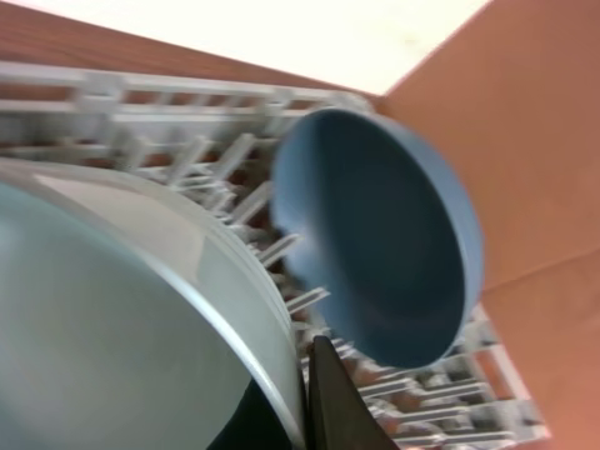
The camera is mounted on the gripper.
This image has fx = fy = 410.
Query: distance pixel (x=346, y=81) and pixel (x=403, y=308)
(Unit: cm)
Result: approx 50.3 cm
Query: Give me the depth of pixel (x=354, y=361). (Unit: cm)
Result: The camera is 43.7 cm from pixel (x=354, y=361).
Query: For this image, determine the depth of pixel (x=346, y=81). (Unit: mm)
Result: It's roughly 711 mm from the lens.
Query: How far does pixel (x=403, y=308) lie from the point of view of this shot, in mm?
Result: Looks like 320 mm.
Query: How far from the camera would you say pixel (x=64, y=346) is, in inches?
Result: Looks like 5.0 in.
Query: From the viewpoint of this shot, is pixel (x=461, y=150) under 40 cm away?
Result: no
